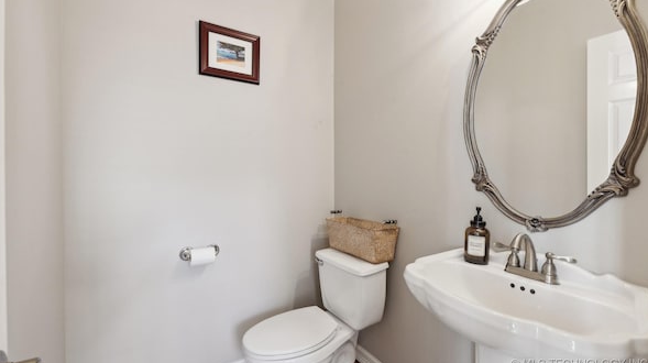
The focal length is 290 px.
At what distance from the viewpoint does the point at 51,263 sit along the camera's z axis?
1023mm

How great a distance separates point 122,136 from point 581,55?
5.95ft

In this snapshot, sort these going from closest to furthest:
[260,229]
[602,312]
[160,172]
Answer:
[602,312], [160,172], [260,229]

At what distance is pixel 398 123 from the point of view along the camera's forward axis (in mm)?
1513

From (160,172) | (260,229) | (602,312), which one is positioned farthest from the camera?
(260,229)

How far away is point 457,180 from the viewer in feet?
4.13

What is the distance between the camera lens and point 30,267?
784 millimetres

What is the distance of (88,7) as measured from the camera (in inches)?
49.2

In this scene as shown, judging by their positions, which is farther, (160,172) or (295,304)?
(295,304)

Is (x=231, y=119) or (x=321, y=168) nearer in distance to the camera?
(x=231, y=119)

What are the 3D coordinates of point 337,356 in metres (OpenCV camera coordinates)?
(0.07, 0.94, 1.57)

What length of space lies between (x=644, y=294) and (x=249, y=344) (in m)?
1.39

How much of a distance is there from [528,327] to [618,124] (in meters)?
0.66

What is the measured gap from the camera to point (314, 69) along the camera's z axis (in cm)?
189

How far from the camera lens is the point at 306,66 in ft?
6.10

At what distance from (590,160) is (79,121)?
6.30 feet

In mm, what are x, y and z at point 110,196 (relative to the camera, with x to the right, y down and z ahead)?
(-966, 67, 1326)

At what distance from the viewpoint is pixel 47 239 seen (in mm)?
976

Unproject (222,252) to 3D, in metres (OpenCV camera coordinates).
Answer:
(-0.56, 0.39, 1.61)

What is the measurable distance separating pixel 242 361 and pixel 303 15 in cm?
213

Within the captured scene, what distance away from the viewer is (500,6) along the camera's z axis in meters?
1.10

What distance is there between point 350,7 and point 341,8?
0.32 feet

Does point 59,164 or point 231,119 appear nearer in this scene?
point 59,164
